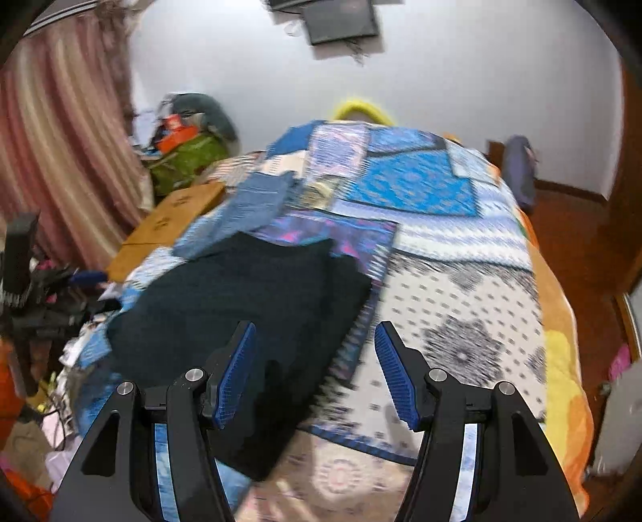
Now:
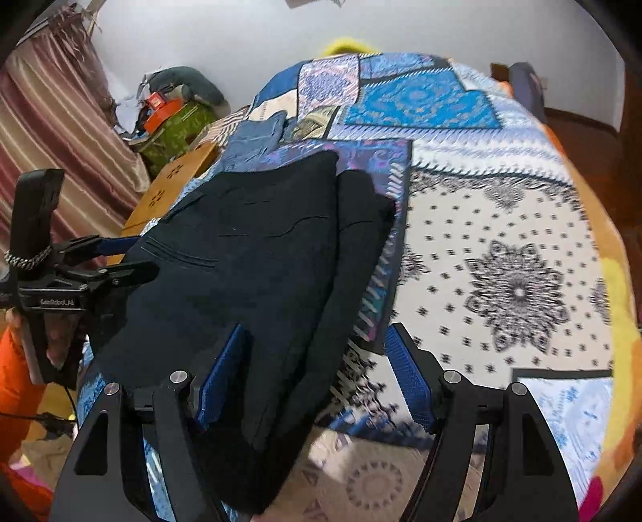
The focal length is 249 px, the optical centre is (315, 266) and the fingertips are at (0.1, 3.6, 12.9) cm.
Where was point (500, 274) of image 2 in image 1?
[449, 341]
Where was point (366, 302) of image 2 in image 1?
[340, 352]
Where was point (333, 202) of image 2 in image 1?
[326, 280]
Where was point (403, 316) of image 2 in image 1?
[368, 365]
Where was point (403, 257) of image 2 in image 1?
[372, 323]
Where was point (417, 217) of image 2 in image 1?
[389, 293]
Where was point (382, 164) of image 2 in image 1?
[369, 244]
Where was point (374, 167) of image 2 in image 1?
[362, 246]
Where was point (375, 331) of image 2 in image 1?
[345, 372]
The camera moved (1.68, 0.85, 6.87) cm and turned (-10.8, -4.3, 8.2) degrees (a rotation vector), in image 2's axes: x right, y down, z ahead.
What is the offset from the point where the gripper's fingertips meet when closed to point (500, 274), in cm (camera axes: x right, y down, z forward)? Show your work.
Match in image 1: (449, 341)
Lens distortion: too large to triangulate
Depth ≈ 16.4 cm
Right of the camera ≈ 15.4 cm
Down from the camera ≈ 0.6 cm
Offset = (right, down, depth) − fingertips = (15.4, 0.6, 16.4) − (0.1, 3.6, 12.9) = (15.3, -3.0, 3.5) cm
Between the fingers? no
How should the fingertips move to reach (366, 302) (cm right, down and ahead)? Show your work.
Match in image 1: (340, 352)
Lens distortion: small
Without the rotation = (340, 352) rotated by (10.8, 4.3, -8.2) degrees = (366, 297)
Shift in y = 297 − 302 = -5 px, too small to triangulate
Depth ≈ 15.8 cm
Right of the camera = (x − centre x) × depth ÷ focal length = (366 − 315) × 15.8 ÷ 249 = 3.2 cm
Down from the camera = (y − centre y) × depth ÷ focal length = (302 − 266) × 15.8 ÷ 249 = 2.3 cm
Offset = (right, down, depth) − fingertips = (3.2, 2.3, 15.8) − (0.1, 3.6, 12.9) = (3.1, -1.3, 2.9) cm
Between the fingers? no
